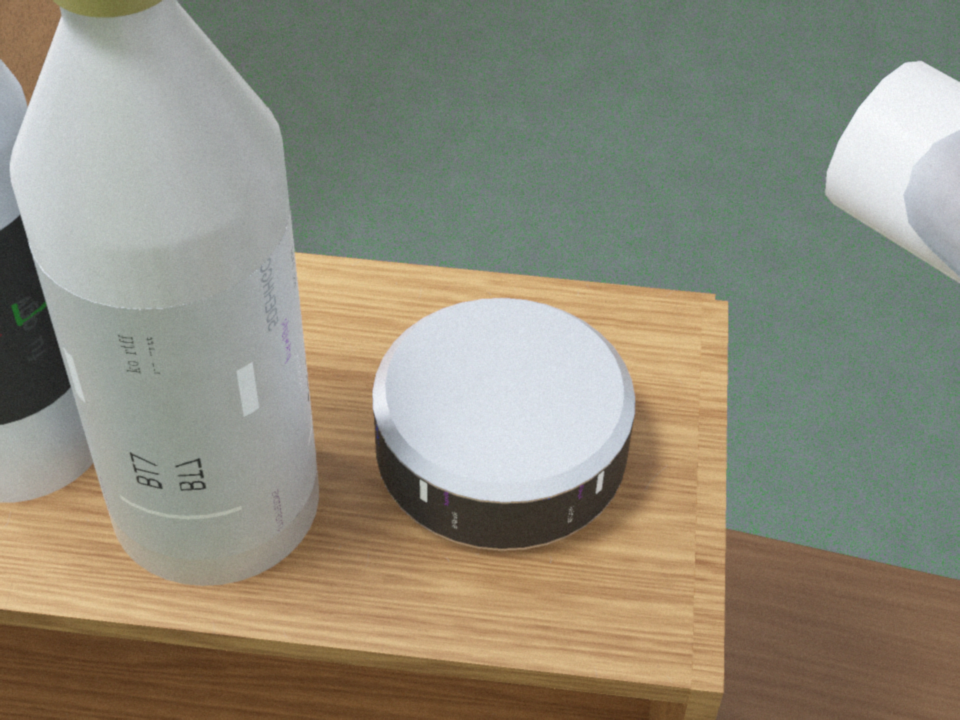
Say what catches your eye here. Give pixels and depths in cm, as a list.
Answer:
- can (502, 423): 46.9 cm

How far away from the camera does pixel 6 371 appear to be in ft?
1.453

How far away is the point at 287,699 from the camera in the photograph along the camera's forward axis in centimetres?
60.4

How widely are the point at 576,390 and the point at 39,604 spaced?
0.596ft

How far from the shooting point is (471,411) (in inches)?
18.59

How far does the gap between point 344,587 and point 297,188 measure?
1829mm

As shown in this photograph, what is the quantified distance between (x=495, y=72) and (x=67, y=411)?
2.037m

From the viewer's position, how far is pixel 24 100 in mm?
408

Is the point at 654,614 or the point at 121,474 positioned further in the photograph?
the point at 654,614

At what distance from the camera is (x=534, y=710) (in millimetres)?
603

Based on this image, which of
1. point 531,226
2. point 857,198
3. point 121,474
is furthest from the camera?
point 531,226

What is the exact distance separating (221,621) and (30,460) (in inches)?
3.21

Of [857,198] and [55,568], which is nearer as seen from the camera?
[55,568]

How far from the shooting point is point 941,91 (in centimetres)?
52.8

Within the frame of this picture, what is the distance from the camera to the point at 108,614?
46.2 cm

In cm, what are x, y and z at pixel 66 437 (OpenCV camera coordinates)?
(-13.3, 2.5, 47.9)

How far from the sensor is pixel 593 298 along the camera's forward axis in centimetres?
55.3

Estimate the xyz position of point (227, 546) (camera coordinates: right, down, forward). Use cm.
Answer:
(-7.7, 5.7, 45.5)
